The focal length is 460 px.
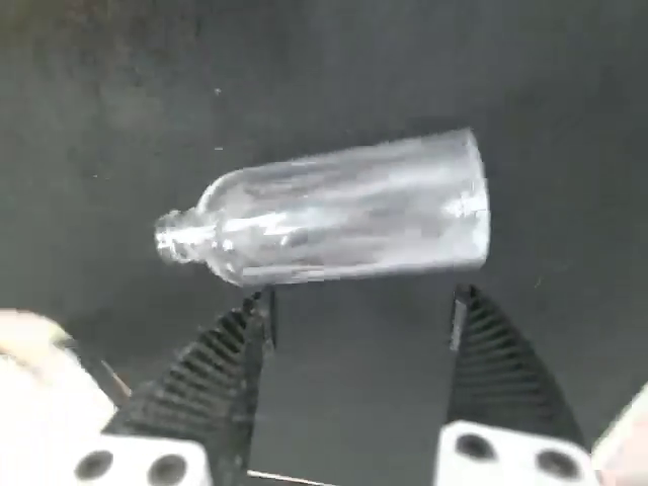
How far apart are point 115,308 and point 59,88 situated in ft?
0.315

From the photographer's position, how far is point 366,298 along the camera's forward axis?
0.641ft

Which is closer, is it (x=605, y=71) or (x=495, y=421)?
(x=495, y=421)

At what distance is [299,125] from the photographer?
0.163 m

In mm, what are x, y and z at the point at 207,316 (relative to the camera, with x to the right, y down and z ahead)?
(-50, 35, 208)

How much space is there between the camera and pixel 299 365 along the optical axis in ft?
0.713

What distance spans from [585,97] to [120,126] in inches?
6.34

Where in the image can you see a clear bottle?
(334, 207)

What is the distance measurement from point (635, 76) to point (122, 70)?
17.0cm

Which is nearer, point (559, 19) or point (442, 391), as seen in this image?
point (559, 19)

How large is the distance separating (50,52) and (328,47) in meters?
0.095

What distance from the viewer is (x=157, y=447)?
79mm

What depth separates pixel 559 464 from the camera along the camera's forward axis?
0.074m

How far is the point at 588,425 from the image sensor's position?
0.219 m

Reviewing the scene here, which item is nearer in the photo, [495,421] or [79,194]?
[495,421]

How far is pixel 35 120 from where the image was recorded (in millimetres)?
169

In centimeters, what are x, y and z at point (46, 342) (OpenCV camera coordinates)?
(-12.7, 4.8, 21.4)

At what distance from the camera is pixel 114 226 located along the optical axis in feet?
0.618
